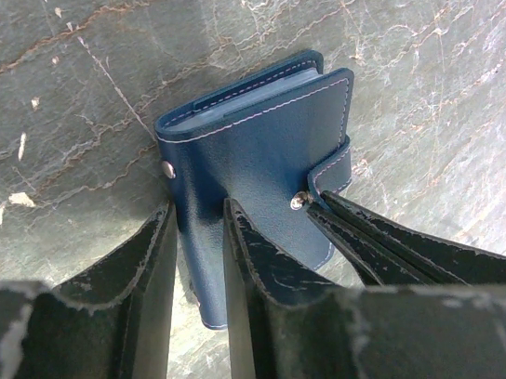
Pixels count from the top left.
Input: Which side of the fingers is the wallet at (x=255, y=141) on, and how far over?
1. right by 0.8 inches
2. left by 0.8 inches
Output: 1.
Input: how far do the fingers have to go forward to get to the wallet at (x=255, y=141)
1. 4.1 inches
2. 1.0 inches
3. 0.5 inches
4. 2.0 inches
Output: 3.
